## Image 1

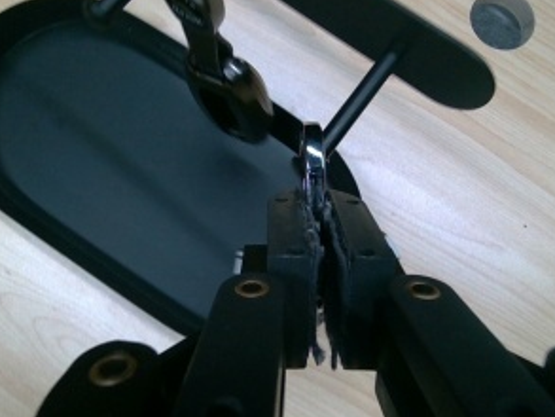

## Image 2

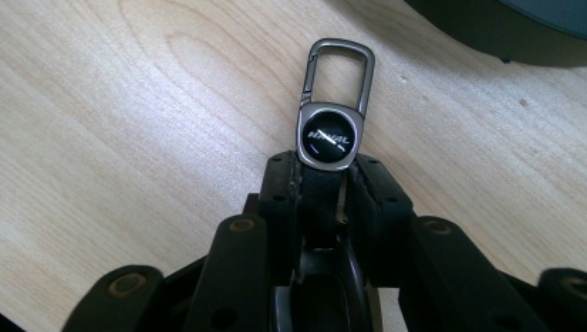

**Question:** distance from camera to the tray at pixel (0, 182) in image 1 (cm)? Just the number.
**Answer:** 29

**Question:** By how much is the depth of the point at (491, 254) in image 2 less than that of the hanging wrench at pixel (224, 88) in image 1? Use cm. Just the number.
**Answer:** 6

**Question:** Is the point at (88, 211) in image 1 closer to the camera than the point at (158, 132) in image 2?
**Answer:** nope

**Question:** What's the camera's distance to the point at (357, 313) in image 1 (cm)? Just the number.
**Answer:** 8

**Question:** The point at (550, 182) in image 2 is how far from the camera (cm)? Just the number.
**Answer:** 11

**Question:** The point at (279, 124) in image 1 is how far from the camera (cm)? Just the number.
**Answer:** 29

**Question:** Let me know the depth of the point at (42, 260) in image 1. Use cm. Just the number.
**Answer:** 28

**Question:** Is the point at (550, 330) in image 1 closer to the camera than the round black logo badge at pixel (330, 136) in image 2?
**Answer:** nope

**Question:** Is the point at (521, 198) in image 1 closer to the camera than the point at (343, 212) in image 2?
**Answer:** nope

